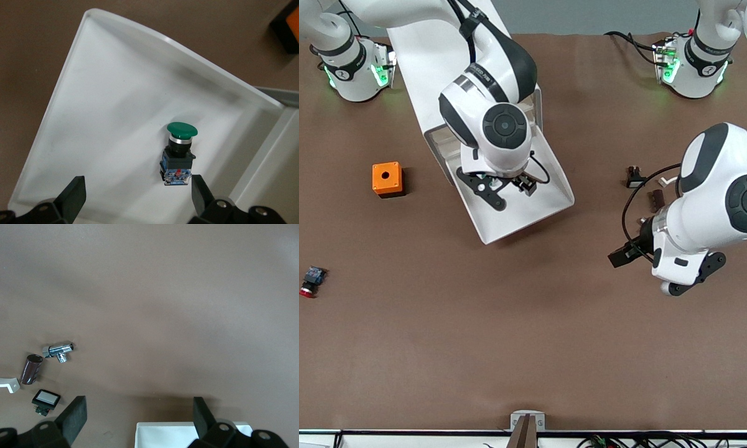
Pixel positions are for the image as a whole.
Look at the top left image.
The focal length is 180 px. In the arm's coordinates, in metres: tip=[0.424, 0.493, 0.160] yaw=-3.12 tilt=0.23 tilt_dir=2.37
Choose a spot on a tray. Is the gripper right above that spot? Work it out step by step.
Tray: pixel (137, 187)
Where the gripper would land: (132, 142)
Gap right in the image ≈ 0.005 m
Gap up in the image ≈ -0.071 m
Image right, in the arm's axes = (cos(yaw), sin(yaw)) = (cos(-3.12), sin(-3.12)) = (-1.000, -0.022)
Image up, in the arm's axes = (-sin(yaw), cos(yaw)) = (0.022, -1.000)
Move = gap right · image right + gap up · image up = 0.005 · (-1.000, -0.022) + (-0.071) · (0.022, -1.000) = (-0.007, 0.071) m
Goal = tip + move = (0.424, 0.493) + (-0.007, 0.071) = (0.417, 0.564) m
Length of the move = √((-0.007)² + 0.071²) = 0.071 m
Lined up (within 0.02 m)? 0.071 ≥ 0.02, so no
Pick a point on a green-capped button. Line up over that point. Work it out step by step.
Green-capped button: pixel (180, 149)
Where the gripper would land: (132, 142)
Gap right in the image ≈ 0.058 m
Gap up in the image ≈ -0.002 m
Image right, in the arm's axes = (cos(yaw), sin(yaw)) = (cos(-3.12), sin(-3.12)) = (-1.000, -0.022)
Image up, in the arm's axes = (-sin(yaw), cos(yaw)) = (0.022, -1.000)
Move = gap right · image right + gap up · image up = 0.058 · (-1.000, -0.022) + (-0.002) · (0.022, -1.000) = (-0.058, 0.001) m
Goal = tip + move = (0.424, 0.493) + (-0.058, 0.001) = (0.366, 0.494) m
Length of the move = √((-0.058)² + 0.001²) = 0.058 m
Already lined up (within 0.02 m)? 0.058 ≥ 0.02, so no
